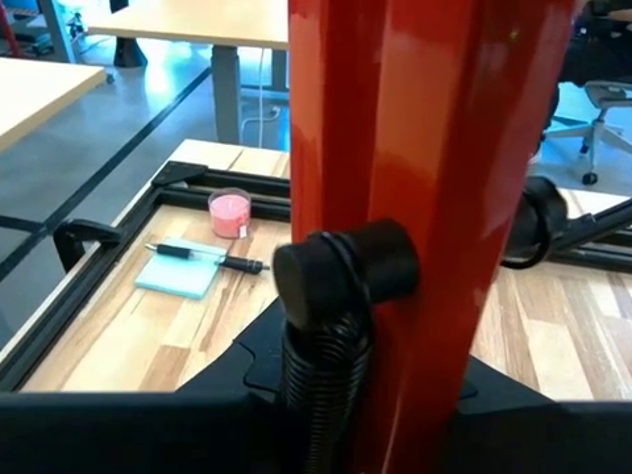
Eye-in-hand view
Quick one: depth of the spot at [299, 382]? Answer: The range from the camera to the spot at [299, 382] is 0.053 metres.
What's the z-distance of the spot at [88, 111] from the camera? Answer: The depth of the spot at [88, 111] is 2.538 metres.
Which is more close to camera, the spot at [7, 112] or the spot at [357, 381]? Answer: In this photo, of the spot at [7, 112] and the spot at [357, 381], the one closer to the camera is the spot at [357, 381].
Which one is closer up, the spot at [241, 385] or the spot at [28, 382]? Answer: Of the spot at [241, 385] and the spot at [28, 382], the lower depth value goes to the spot at [241, 385].
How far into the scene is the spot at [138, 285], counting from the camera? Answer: From where the picture was taken, the spot at [138, 285] is about 0.445 metres away.
